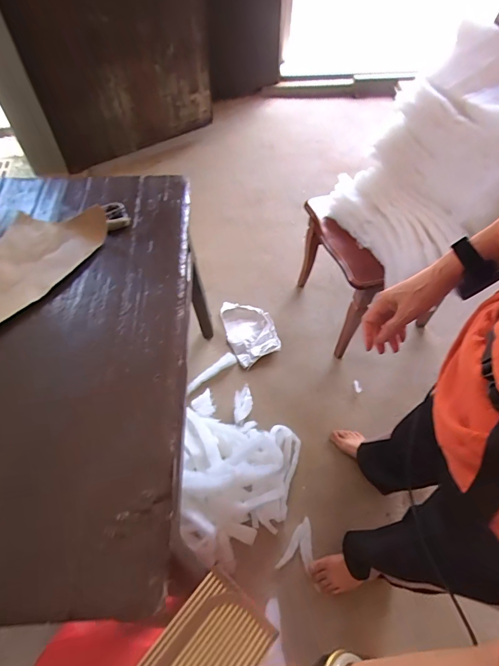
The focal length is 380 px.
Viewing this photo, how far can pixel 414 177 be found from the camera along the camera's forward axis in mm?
991

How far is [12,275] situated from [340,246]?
0.873 meters

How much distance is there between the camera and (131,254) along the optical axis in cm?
79.1

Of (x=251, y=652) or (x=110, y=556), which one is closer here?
(x=110, y=556)

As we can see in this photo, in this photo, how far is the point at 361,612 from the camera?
96.6 centimetres

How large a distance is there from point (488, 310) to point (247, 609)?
1.801 ft

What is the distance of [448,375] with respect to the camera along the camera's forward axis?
0.435 metres

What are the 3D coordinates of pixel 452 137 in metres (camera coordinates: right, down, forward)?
(0.495, -0.475, 0.926)

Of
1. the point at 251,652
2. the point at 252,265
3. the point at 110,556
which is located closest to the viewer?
the point at 110,556

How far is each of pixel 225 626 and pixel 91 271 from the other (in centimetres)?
64.5

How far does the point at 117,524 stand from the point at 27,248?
0.548m

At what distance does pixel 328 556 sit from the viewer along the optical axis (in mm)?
1051

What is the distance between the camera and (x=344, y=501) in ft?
3.753

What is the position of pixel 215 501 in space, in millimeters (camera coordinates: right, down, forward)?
(-91, 448, 1012)

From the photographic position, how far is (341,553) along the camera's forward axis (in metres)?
1.051

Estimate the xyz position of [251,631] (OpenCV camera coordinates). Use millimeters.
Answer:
(4, 445, 568)

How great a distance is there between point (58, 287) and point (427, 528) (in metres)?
0.778

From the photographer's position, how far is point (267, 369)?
141.3 centimetres

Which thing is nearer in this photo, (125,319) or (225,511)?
(125,319)

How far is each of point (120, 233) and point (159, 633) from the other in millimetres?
728

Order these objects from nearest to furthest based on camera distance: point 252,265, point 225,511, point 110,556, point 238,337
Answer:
point 110,556
point 225,511
point 238,337
point 252,265

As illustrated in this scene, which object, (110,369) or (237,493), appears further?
(237,493)

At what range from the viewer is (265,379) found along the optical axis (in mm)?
1392
